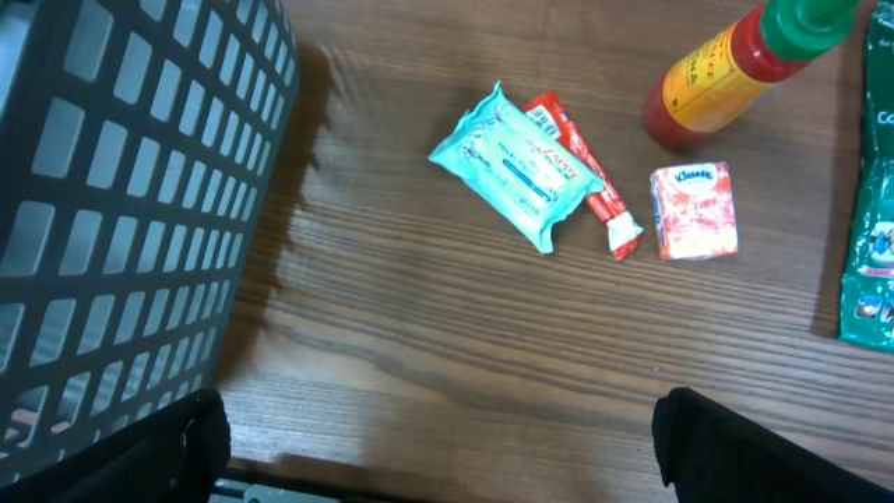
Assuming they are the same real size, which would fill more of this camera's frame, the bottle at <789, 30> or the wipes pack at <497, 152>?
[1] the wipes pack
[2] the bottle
[2] the bottle
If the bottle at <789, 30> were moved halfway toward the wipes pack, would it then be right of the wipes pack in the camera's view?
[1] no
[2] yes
[2] yes
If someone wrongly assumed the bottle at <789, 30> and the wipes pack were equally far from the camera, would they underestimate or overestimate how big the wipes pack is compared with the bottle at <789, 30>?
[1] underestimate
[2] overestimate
[1] underestimate
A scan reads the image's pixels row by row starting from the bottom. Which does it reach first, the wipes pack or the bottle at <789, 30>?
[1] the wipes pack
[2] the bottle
[1] the wipes pack
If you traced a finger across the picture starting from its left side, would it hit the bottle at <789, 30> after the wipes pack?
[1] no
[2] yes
[2] yes
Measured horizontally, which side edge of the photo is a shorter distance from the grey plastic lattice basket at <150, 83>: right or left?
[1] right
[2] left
[2] left
